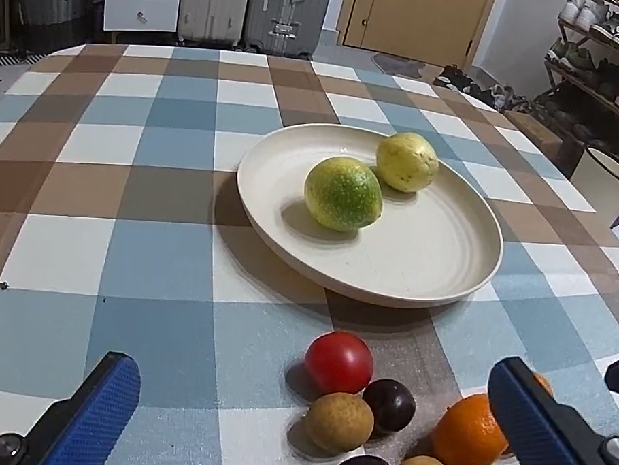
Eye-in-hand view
Reading the image line by line, starting at the top like a page of text, which of the yellow fruit @ (407, 161) or the dark plum comes earlier? -> the yellow fruit
Suppose the image is mirrored across its horizontal midline. Is the cream plate @ (432, 278) then right or left of centre? -> right
In a depth image where larger numbers mean farther from the camera, which would have the larger value, the yellow fruit @ (407, 161) or the dark plum? -> the yellow fruit
Suppose the length of the green citrus minus the length of the tan longan came out below zero. Must something have gone wrong? -> yes
Would the tan longan slide through a gap that the yellow fruit @ (407, 161) only barely fits through? -> yes
